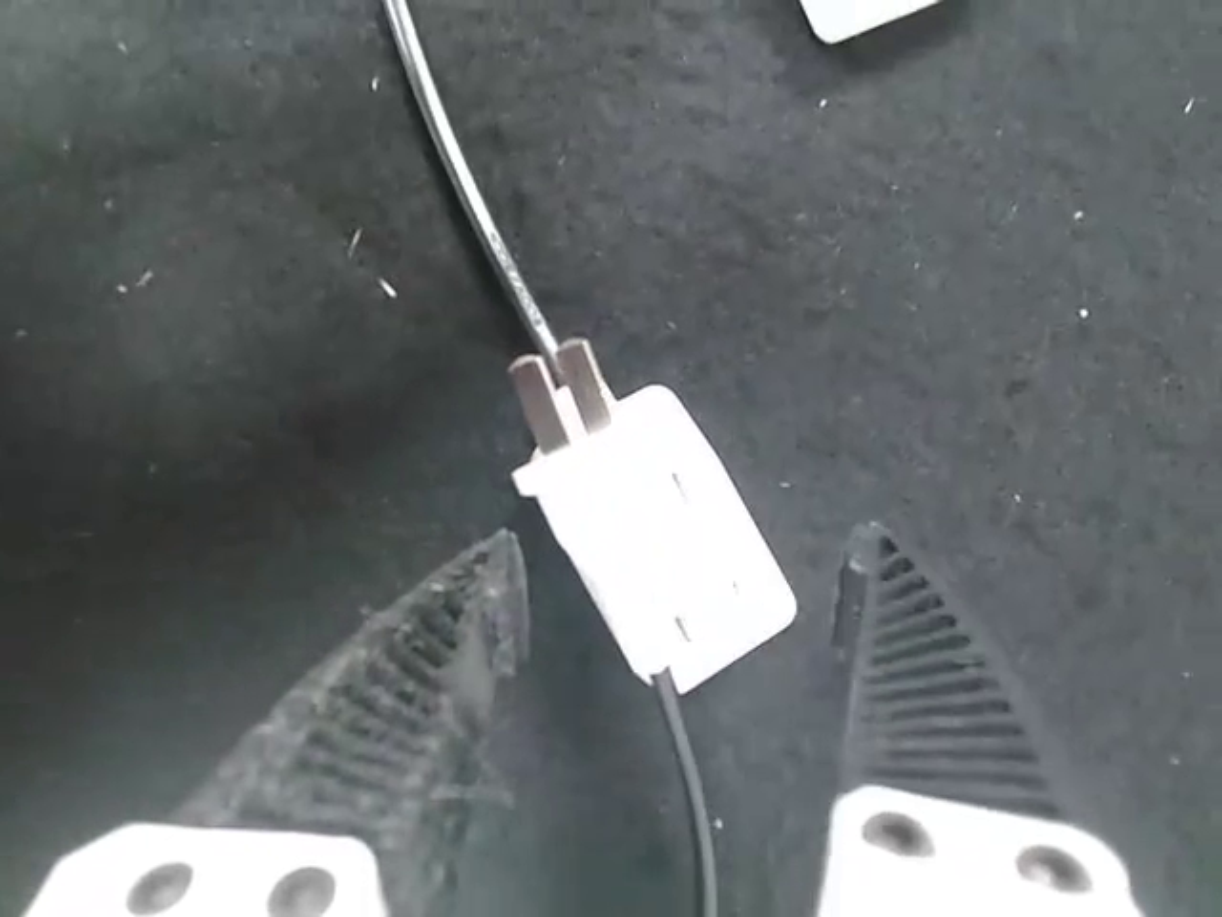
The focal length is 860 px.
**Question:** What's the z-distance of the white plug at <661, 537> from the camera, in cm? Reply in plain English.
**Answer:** Looking through the camera, the white plug at <661, 537> is about 14.8 cm away.

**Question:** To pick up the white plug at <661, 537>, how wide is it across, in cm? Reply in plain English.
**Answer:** Edge to edge, the white plug at <661, 537> spans 3.2 cm.

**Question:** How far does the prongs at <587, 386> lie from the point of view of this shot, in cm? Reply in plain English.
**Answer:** Seen from the camera, the prongs at <587, 386> lies at a depth of 14.5 cm.

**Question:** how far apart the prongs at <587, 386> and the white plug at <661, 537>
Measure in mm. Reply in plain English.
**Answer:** The direct distance between the prongs at <587, 386> and the white plug at <661, 537> works out to 29 mm.

